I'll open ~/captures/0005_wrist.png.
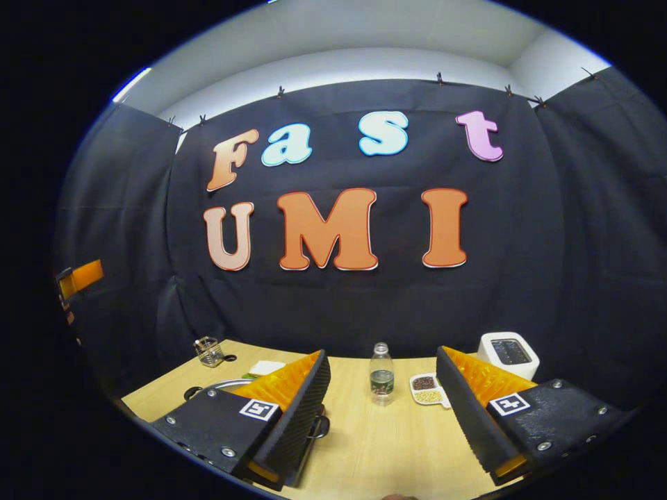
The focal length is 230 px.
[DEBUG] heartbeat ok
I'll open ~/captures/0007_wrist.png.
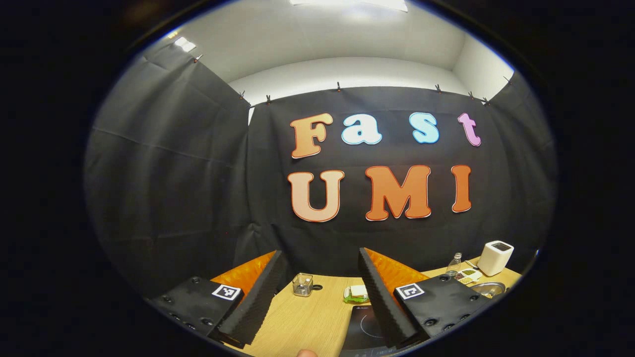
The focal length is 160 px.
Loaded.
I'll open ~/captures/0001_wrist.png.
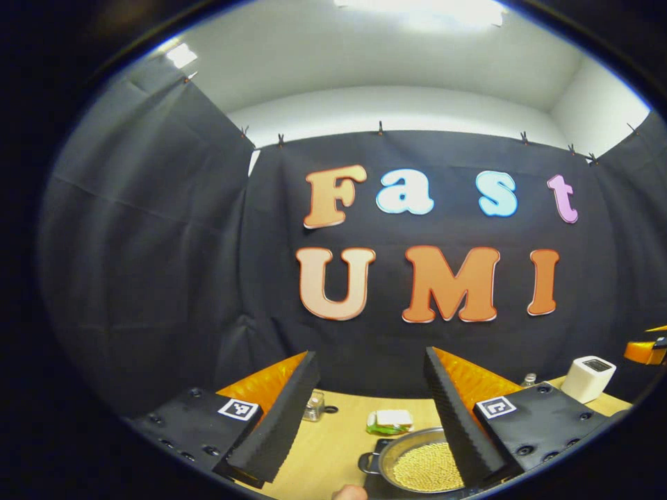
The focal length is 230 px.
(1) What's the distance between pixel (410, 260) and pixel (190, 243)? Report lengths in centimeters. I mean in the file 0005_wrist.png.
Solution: 100.2
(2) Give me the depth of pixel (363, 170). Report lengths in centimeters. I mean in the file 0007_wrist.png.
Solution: 81.7
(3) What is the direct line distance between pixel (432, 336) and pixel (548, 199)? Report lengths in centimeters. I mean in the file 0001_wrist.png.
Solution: 84.9
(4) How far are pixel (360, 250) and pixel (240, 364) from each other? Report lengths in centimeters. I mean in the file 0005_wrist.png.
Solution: 64.3
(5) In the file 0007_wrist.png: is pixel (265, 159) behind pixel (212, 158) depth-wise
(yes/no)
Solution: yes
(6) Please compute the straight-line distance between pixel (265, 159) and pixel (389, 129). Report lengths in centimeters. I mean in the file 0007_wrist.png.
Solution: 81.4
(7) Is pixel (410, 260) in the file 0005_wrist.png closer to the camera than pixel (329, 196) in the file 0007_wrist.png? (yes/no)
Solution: yes
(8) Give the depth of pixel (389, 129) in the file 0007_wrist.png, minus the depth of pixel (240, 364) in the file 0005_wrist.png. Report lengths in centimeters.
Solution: 15.9
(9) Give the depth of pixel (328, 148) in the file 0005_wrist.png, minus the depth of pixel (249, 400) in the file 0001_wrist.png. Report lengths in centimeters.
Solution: 68.7
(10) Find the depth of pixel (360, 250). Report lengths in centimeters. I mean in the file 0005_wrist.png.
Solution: 73.2
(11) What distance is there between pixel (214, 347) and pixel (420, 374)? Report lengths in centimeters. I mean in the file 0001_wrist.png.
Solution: 78.9
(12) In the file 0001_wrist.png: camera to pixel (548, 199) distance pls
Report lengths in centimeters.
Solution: 60.7
